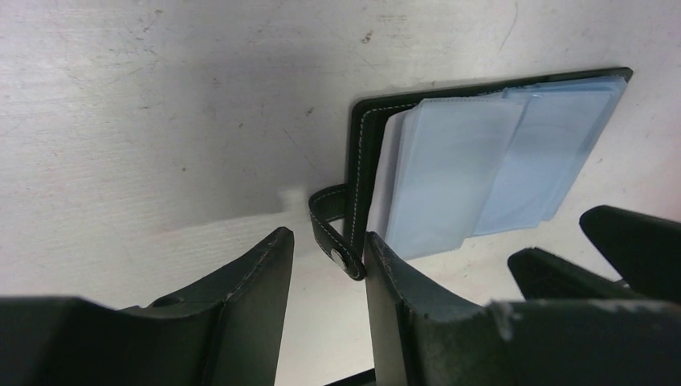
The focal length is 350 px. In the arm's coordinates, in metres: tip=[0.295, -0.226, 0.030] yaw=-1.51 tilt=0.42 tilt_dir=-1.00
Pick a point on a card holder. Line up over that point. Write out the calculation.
Card holder: pixel (341, 201)
Going straight down, the gripper lands at: (326, 236)
Error right in the image: about 0.014 m
Error up in the image: about 0.001 m
Image right, in the arm's axes = (cos(yaw), sin(yaw)) = (cos(-1.51), sin(-1.51)) = (0.061, -0.998)
Image up, in the arm's axes = (-sin(yaw), cos(yaw)) = (0.998, 0.061)
Move = error right * image right + error up * image up = 0.014 * (0.061, -0.998) + 0.001 * (0.998, 0.061) = (0.002, -0.014) m
New position = tip + move = (0.295, -0.226) + (0.002, -0.014) = (0.297, -0.240) m
Length of the move = sqrt(0.002^2 + (-0.014)^2) = 0.014 m
Lined up already (within 0.02 m)? 0.014 < 0.02, so yes
